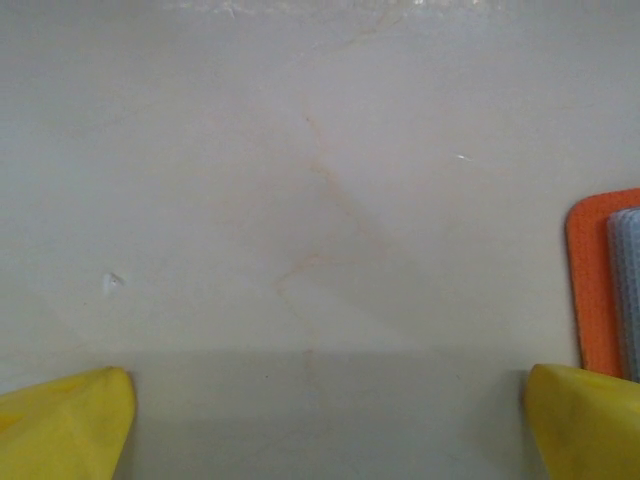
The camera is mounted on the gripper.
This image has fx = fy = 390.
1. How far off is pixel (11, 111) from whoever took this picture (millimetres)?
About 91 mm from the camera.
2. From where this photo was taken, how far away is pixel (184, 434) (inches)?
The depth is 3.7 in.
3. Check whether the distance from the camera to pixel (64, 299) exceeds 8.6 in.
no
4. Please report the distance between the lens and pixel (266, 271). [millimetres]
About 93 mm.
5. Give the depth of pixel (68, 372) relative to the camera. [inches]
Approximately 3.7 in.
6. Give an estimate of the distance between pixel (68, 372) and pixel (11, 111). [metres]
The distance is about 0.063 m.
